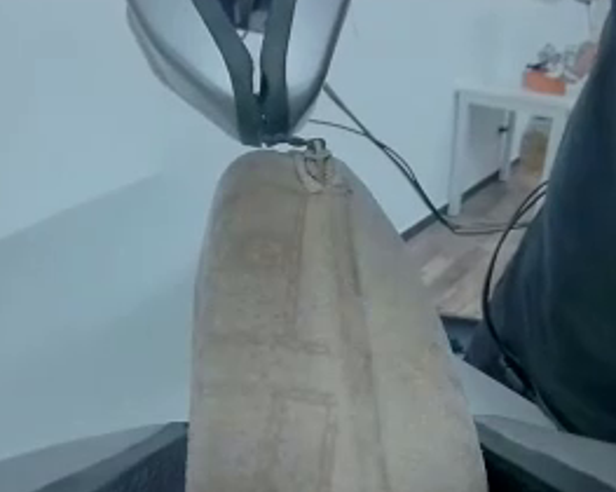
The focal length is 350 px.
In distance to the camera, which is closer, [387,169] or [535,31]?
[387,169]

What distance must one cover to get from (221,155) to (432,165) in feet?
3.613

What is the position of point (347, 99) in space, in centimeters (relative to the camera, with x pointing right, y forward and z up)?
(14.1, 119.3, 51.8)

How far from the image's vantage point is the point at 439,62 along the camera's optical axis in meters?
1.424

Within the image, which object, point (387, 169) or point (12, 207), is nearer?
point (12, 207)

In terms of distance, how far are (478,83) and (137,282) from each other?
1.919 meters

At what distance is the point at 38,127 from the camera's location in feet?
2.145

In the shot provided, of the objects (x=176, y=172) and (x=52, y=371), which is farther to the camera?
(x=176, y=172)

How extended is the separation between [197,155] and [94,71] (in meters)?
0.344

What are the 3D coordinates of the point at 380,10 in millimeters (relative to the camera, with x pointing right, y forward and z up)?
(264, 1137, 857)

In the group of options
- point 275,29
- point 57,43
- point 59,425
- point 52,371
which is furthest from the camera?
point 57,43

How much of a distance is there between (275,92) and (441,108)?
1.707 metres

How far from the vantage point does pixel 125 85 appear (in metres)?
0.747

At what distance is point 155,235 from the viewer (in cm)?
61.6

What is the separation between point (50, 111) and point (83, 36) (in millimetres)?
183

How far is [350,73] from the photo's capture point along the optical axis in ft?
3.810

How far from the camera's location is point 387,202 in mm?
1554

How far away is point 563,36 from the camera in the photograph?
92.38 inches

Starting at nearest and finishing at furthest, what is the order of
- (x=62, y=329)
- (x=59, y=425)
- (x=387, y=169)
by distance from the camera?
1. (x=59, y=425)
2. (x=62, y=329)
3. (x=387, y=169)

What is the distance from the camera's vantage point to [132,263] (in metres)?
0.544

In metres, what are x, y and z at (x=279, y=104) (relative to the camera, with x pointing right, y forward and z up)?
(-0.008, 0.096, 0.040)

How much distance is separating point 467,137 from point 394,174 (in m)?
0.640

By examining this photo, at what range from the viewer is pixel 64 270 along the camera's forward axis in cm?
53.9
